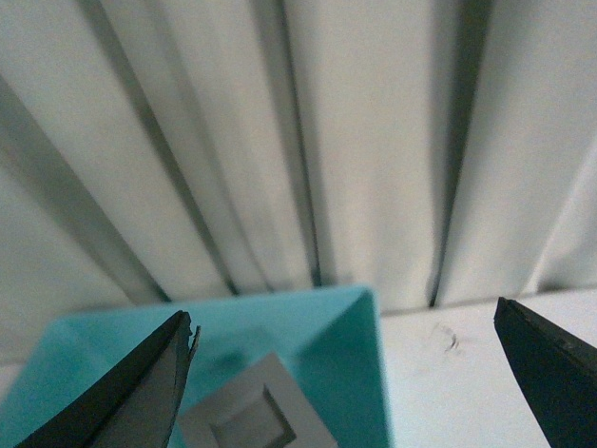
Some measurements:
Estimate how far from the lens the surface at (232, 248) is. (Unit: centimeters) About 32.1 cm.
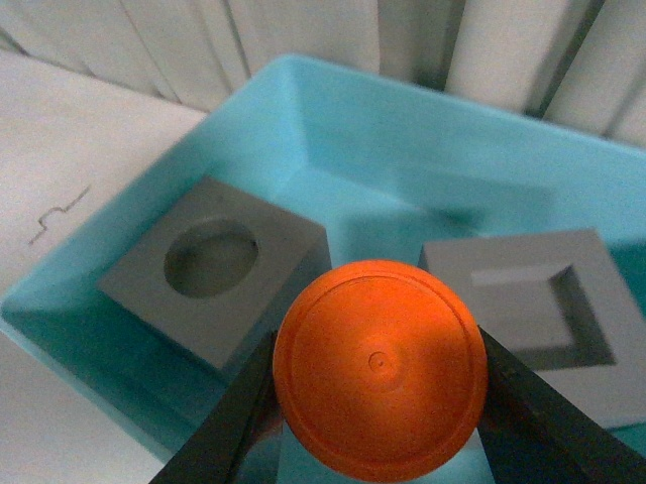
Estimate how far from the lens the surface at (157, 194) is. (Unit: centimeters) About 24.4 cm.
